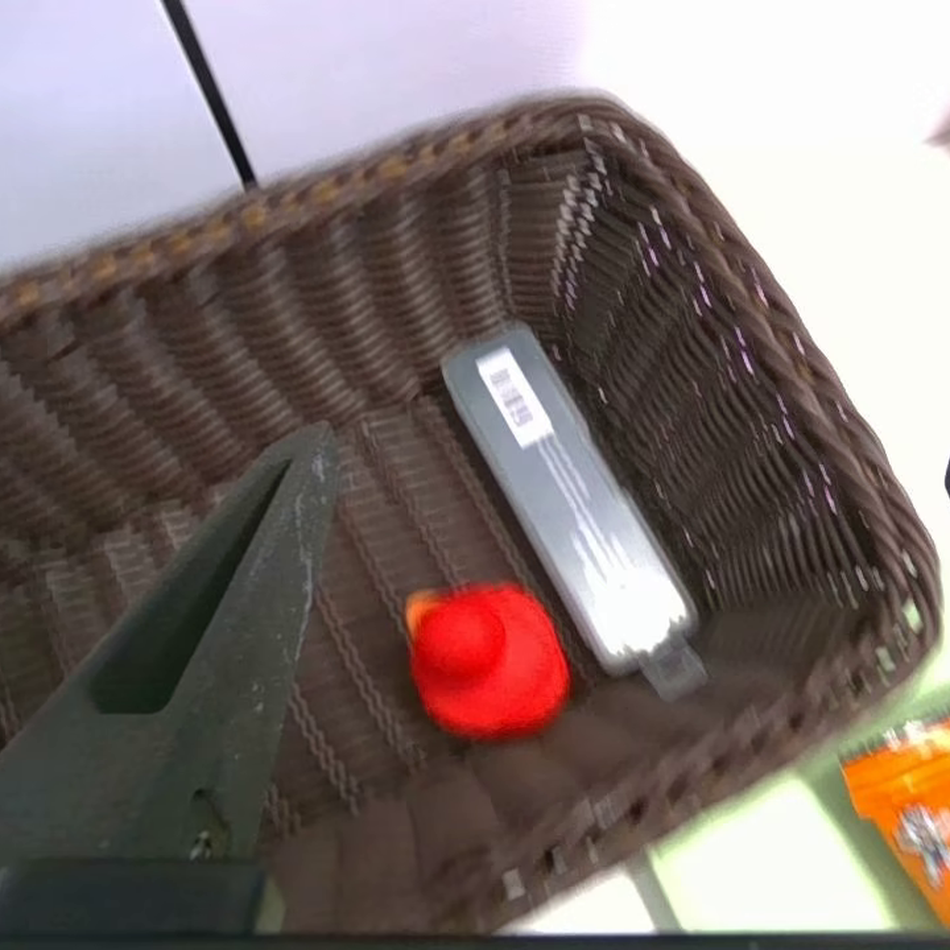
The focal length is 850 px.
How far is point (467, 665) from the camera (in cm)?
24.2
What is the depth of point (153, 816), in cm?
6.8
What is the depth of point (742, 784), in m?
0.19
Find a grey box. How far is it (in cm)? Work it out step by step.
Location: (578, 512)
Edge pixels: (533, 545), (624, 492)
Size in pixels = sqrt((624 - 533)^2 + (545 - 492)^2) = 105 px
True size: about 3.6 cm
Distance from the camera = focal length * true size / size in pixels = 850 * 3.6 / 105 = 29.1 cm
